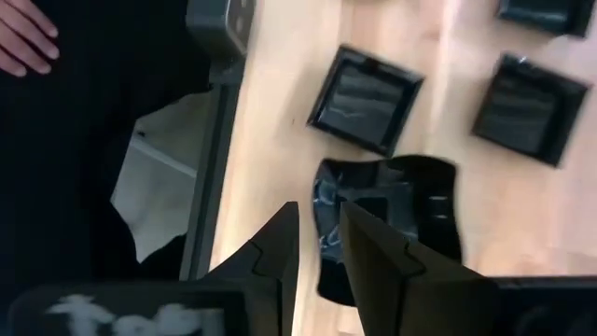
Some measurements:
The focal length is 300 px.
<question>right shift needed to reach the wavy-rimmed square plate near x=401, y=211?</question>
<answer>yes</answer>
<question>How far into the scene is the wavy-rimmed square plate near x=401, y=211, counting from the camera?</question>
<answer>around 20.5 centimeters</answer>
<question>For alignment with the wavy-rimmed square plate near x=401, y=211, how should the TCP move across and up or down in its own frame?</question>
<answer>right 5.9 centimeters / down 4.3 centimeters</answer>
